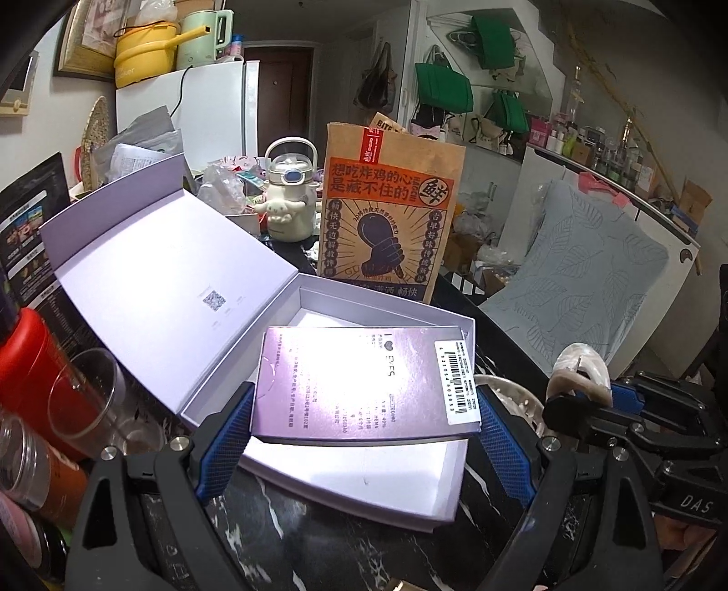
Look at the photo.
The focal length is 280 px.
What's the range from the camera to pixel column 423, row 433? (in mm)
Estimated at 94 mm.
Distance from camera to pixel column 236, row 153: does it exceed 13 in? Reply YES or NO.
YES.
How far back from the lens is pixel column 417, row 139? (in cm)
It's roughly 24.0 cm from the lens.
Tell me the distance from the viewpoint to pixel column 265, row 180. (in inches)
Looks like 26.4 in.
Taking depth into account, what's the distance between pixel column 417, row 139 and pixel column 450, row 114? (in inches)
About 74.0 in apart.
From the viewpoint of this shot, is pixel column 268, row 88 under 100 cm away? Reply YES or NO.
NO.
